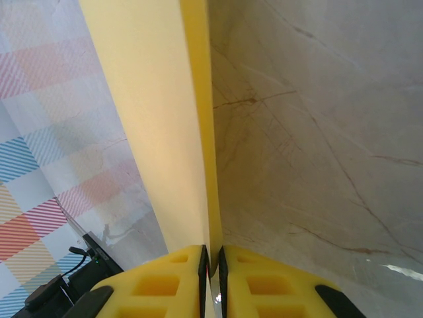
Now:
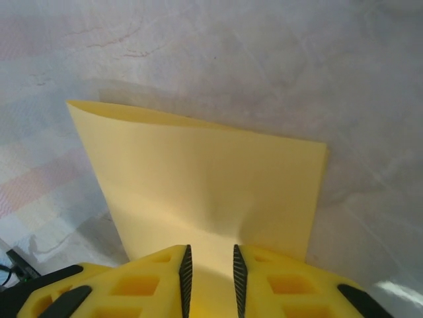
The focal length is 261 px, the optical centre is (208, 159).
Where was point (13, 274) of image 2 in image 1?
[88, 256]
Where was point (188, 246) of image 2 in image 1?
on the gripper
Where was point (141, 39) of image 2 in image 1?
out of view
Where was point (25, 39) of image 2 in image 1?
out of view
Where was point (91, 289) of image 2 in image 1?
on the gripper
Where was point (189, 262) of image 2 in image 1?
on the gripper
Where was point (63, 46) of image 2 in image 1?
out of view
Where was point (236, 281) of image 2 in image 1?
on the gripper
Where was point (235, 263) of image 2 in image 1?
on the gripper
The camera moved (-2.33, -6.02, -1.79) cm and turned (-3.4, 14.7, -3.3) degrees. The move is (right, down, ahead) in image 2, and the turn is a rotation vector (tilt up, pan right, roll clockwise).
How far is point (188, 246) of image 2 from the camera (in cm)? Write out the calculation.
In image 1: it moves with the camera, so can't triangulate
Depth ≈ 8.7 cm
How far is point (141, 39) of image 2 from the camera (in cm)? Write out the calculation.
In image 1: out of view, so can't triangulate
Depth ≈ 7.6 cm
